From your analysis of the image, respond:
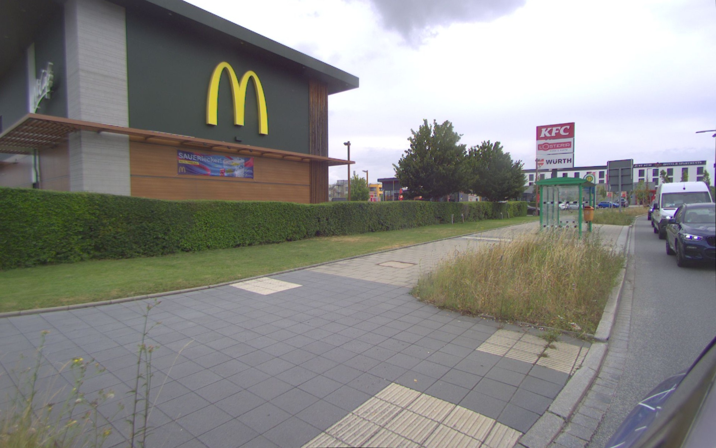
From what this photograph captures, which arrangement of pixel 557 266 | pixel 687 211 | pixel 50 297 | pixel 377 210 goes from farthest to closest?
pixel 377 210 > pixel 687 211 > pixel 557 266 > pixel 50 297

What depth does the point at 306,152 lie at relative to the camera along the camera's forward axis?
2210 cm

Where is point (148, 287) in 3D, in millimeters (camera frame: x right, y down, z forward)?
(-3443, 1098, 6244)

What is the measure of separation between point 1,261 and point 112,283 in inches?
140

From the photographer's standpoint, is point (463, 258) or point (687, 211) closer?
point (463, 258)

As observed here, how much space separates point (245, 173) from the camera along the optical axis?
18765 mm

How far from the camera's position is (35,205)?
8.09 metres

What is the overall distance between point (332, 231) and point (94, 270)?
8696mm

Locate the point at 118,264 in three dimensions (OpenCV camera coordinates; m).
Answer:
(-5.31, 0.97, 8.36)

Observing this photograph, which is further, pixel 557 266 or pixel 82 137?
pixel 82 137

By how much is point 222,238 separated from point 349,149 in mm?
16994

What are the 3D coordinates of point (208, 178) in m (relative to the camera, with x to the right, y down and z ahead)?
(-6.74, -1.83, 17.22)

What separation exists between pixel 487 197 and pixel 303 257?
86.2 ft

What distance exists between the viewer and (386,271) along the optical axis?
26.6ft

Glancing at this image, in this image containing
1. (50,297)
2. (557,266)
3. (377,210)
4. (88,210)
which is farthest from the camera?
(377,210)

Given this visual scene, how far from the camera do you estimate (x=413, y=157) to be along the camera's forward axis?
2421cm

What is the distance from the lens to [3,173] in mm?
22664

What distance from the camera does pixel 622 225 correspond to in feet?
72.5

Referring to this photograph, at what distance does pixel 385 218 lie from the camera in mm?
17885

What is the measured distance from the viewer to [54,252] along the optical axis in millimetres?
8431

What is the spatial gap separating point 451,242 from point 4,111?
26837 millimetres

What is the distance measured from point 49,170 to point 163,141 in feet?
17.8

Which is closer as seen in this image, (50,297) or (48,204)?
(50,297)
